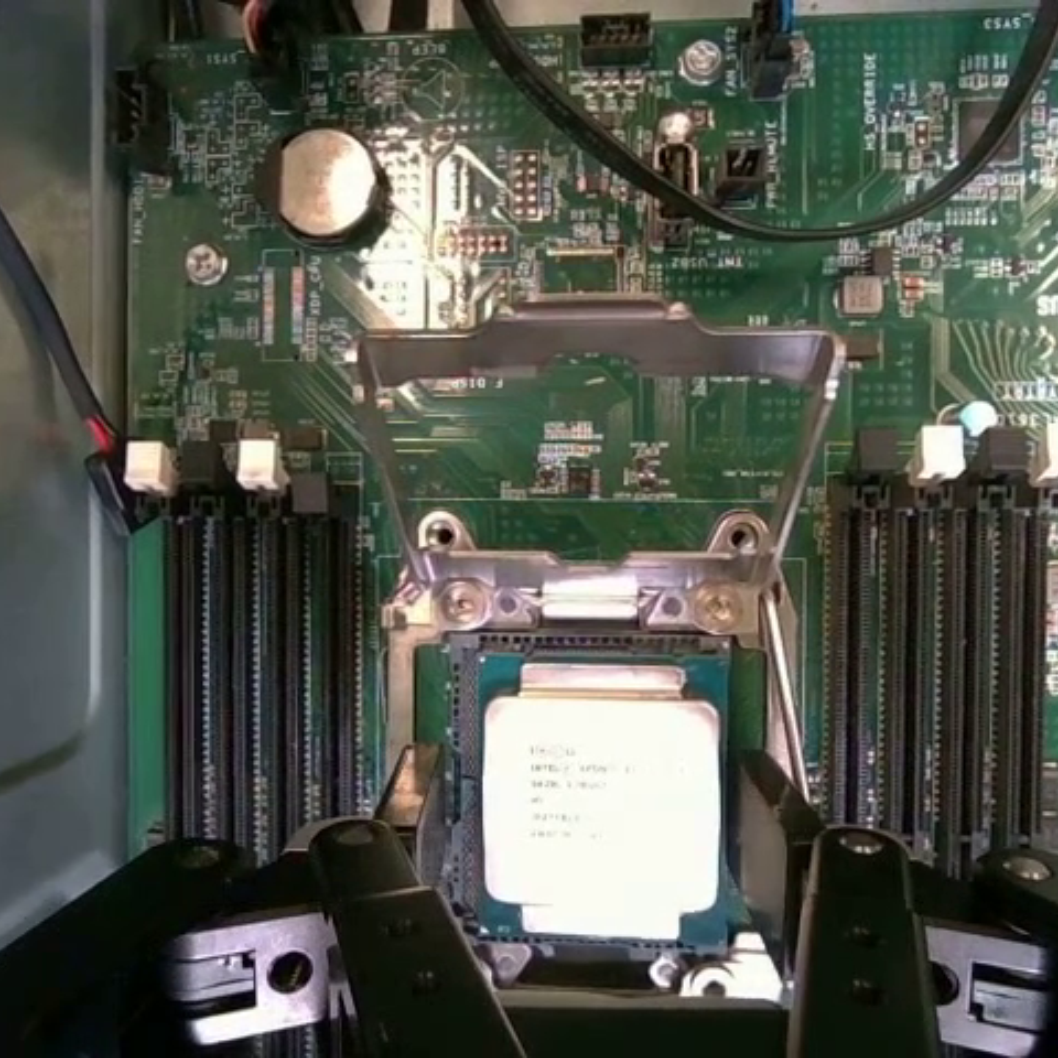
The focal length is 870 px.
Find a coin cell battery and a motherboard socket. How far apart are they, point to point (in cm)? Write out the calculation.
Coin cell battery: at (322, 181), depth: about 16.1 cm
Motherboard socket: at (587, 629), depth: about 15.9 cm
Offset across the image: about 9.7 cm
Depth offset = 16.1 - 15.9 = 0.2 cm
Total distance = sqrt(offset across the image^2 + depth offset^2) = sqrt(9.7^2 + 0.2^2) = 9.7 cm
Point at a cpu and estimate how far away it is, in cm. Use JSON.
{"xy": [600, 814], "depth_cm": 15.5}
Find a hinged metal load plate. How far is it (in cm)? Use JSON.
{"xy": [596, 351], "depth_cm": 10.4}
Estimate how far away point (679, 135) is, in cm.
14.8
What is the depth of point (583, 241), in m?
0.16
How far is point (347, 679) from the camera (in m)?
0.17
